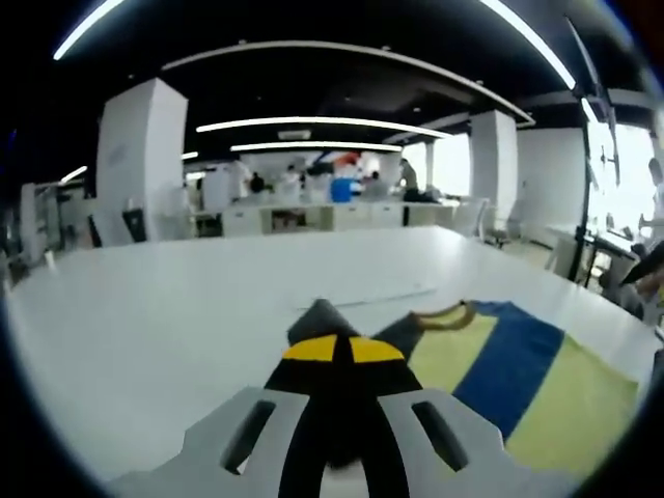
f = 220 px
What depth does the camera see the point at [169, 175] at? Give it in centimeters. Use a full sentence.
The distance from the camera to the point at [169, 175] is 210.4 cm.
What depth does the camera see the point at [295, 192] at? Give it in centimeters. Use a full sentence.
The distance from the camera to the point at [295, 192] is 219.4 cm.
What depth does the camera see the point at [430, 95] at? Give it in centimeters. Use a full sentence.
The distance from the camera to the point at [430, 95] is 315.4 cm.
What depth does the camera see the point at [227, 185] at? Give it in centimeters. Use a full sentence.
The distance from the camera to the point at [227, 185] is 197.0 cm.
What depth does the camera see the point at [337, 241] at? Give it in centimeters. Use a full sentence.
The distance from the camera to the point at [337, 241] is 82.0 cm.
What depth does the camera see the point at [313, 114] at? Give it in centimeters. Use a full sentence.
The distance from the camera to the point at [313, 114] is 450.3 cm.
